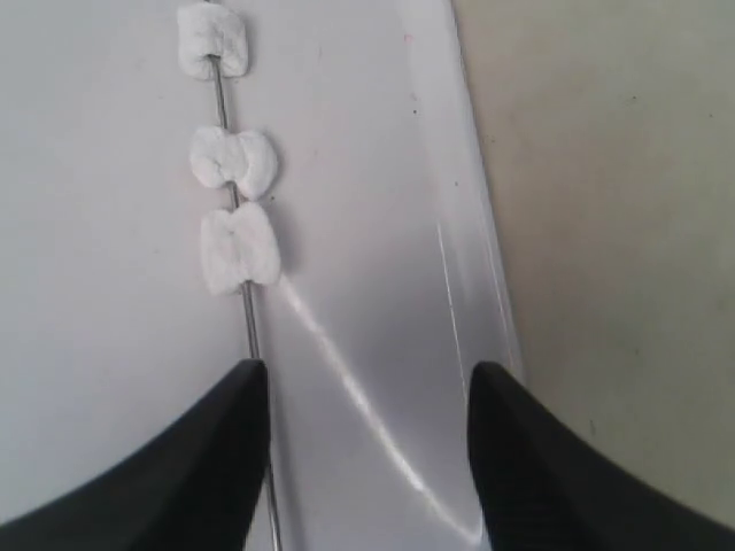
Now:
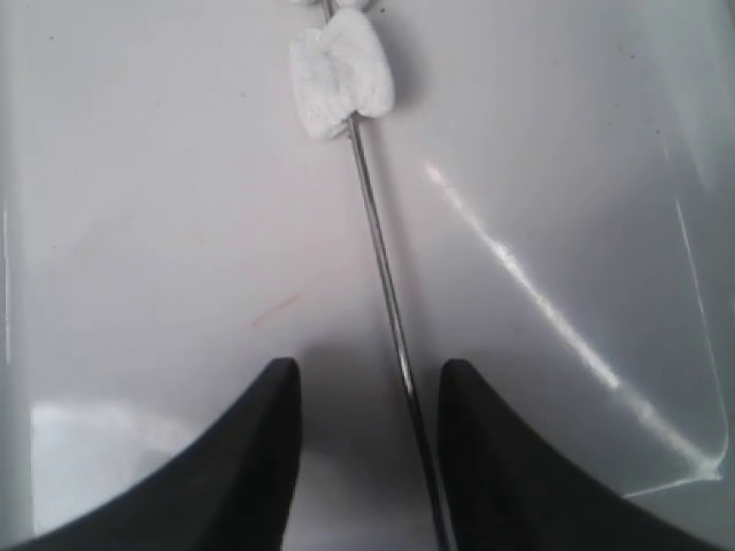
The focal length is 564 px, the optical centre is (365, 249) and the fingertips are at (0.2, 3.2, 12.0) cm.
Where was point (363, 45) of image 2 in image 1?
[261, 233]
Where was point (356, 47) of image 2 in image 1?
[255, 233]
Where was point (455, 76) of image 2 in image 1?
[322, 250]
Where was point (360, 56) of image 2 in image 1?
[257, 240]
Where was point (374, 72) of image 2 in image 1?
[267, 253]
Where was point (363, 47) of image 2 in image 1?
[260, 234]
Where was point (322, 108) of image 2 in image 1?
[224, 274]
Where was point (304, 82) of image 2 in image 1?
[212, 251]
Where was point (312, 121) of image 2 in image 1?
[216, 282]
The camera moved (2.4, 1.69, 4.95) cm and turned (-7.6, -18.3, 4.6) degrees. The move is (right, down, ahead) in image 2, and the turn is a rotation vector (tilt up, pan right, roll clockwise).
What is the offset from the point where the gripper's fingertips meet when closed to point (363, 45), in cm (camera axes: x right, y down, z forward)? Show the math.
Match in image 1: (261, 233)
Lens distortion: small
Without the rotation = (261, 233) rotated by (7.6, 18.3, -4.6) degrees = (439, 158)
Shift in y = 158 - 45 = 113 px
Pixels from centre = 158 - 249 = -91 px
Depth = (focal length × move down - pixels from centre × move ahead) / shift = (564 × 1.69 - (-91) × 4.95) / 113 = (953.16 - (-450.45)) / 113 = 1403.61 / 113 = 12.4 cm
Right of the camera = (x - centre x) × depth / focal length = (363 - 365) × 12.4 / 564 = 0.0 cm
Down from the camera = (y - centre y) × depth / focal length = (45 - 249) × 12.4 / 564 = -4.5 cm
Offset = (right, down, depth) - fingertips = (0.0, -4.5, 12.4) - (0.2, 3.2, 12.0) = (-0.2, -7.7, 0.4) cm
Is that point where the fingertips would close? no
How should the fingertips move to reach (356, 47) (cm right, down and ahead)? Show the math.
Match in image 1: (255, 233)
Lens distortion: small
Without the rotation = (255, 233) rotated by (7.6, 18.3, -4.6) degrees = (433, 159)
Shift in y = 159 - 47 = 112 px
Pixels from centre = 159 - 249 = -90 px
Depth = (focal length × move down - pixels from centre × move ahead) / shift = (564 × 1.69 - (-90) × 4.95) / 112 = (953.16 - (-445.5)) / 112 = 1398.66 / 112 = 12.5 cm
Right of the camera = (x - centre x) × depth / focal length = (356 - 365) × 12.5 / 564 = -0.2 cm
Down from the camera = (y - centre y) × depth / focal length = (47 - 249) × 12.5 / 564 = -4.5 cm
Offset = (right, down, depth) - fingertips = (-0.2, -4.5, 12.5) - (0.2, 3.2, 12.0) = (-0.4, -7.7, 0.5) cm
Is that point where the fingertips would close? no
